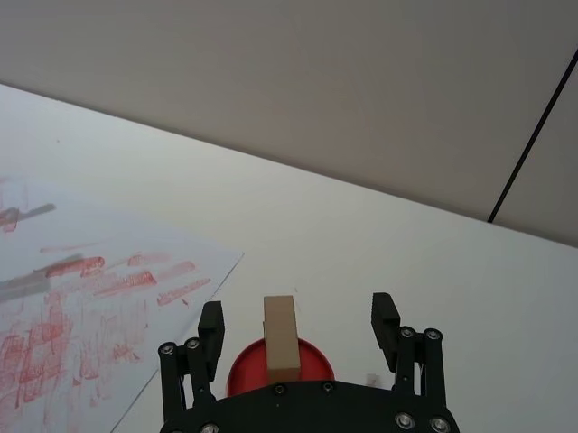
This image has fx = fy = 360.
Between the surface at (189,124) and the surface at (254,340), the distance is 30.5 cm.
The surface at (14,104) and the surface at (500,252) are 63.2 cm apart.
Checking the surface at (189,124) against the surface at (254,340), the farther from the camera turns out to be the surface at (189,124).
Measured from the camera, the surface at (68,125) is 45.9 cm away.
The surface at (14,104) has a depth from the camera of 49.3 cm.
The surface at (500,252) lies at roughly 32.7 cm from the camera.
The surface at (319,181) and the surface at (68,125) sit about 33.6 cm from each other.
Out of the surface at (319,181) and the surface at (330,345), the one further from the camera is the surface at (319,181).
